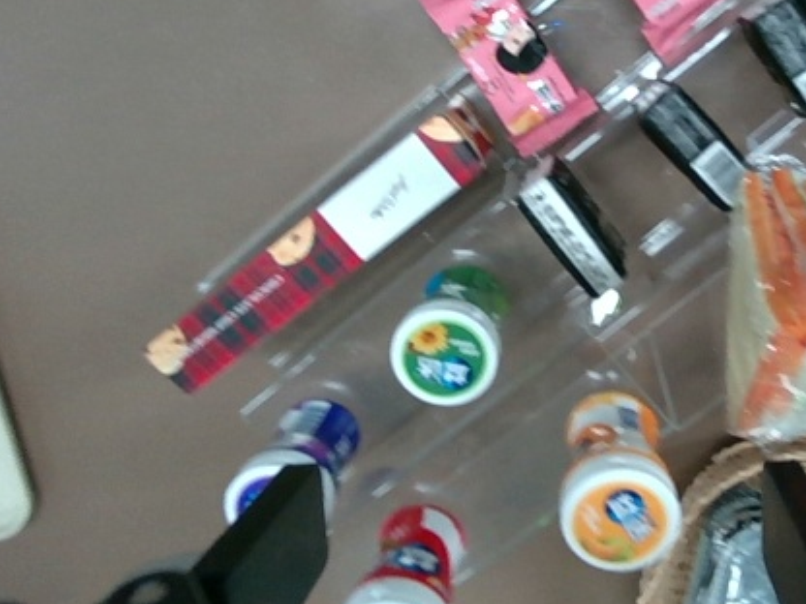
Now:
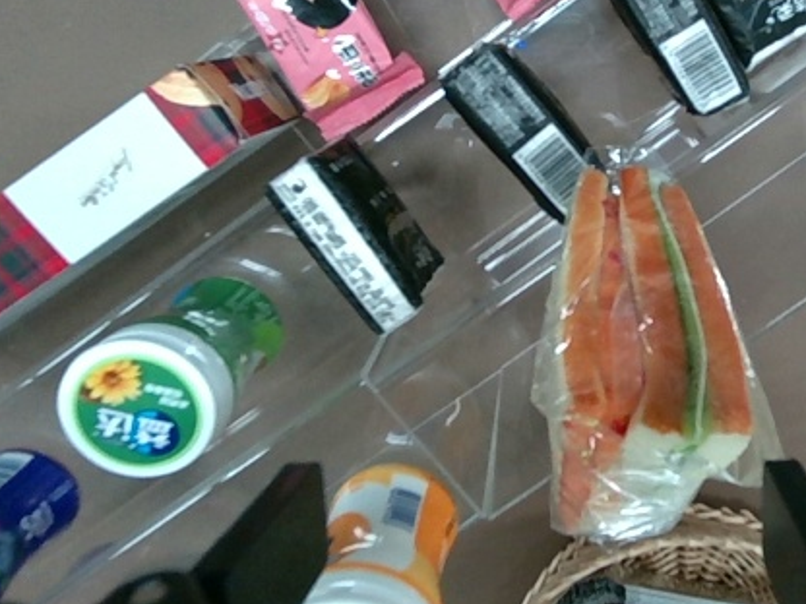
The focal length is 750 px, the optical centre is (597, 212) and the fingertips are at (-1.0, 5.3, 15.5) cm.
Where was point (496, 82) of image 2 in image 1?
[679, 113]
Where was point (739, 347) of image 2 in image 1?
out of view
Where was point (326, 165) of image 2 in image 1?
[557, 180]
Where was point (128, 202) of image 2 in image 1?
[403, 213]
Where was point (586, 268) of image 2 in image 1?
[764, 242]
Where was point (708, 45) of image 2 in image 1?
out of view
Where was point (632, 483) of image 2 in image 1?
out of view
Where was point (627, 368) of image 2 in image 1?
out of view
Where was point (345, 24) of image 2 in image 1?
[539, 69]
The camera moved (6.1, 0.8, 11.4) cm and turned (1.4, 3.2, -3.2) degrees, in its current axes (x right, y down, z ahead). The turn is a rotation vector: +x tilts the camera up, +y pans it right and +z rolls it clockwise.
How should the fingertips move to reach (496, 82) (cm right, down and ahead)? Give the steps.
In image 1: (679, 113)
Lens distortion: small
Without the rotation = (679, 113) rotated by (-1.4, -3.2, 3.2) degrees = (642, 136)
Shift in x = 642 - 496 = 146 px
Pixels from centre = 642 - 597 = 45 px
Depth = (focal length * move right - pixels from centre * move ahead) / shift = (750 * 6.1 - 45 * 11.4) / 146 = (4575 - 513) / 146 = 4062 / 146 = 27.8 cm
Right of the camera = (x - centre x) * depth / focal length = (496 - 597) * 27.8 / 750 = -3.7 cm
Down from the camera = (y - centre y) * depth / focal length = (82 - 212) * 27.8 / 750 = -4.8 cm
Offset = (right, down, depth) - fingertips = (-3.7, -4.8, 27.8) - (-1.0, 5.3, 15.5) = (-2.7, -10.1, 12.3) cm
Between the fingers? no
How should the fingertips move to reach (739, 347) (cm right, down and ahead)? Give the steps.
In image 1: out of view, so can't triangulate
Depth by eye: about 20.7 cm
Right of the camera = (x - centre x) * depth / focal length = (739 - 597) * 20.7 / 750 = 3.9 cm
Down from the camera = (y - centre y) * depth / focal length = (347 - 212) * 20.7 / 750 = 3.7 cm
Offset = (right, down, depth) - fingertips = (3.9, 3.7, 20.7) - (-1.0, 5.3, 15.5) = (4.9, -1.6, 5.2) cm
Between the fingers? no
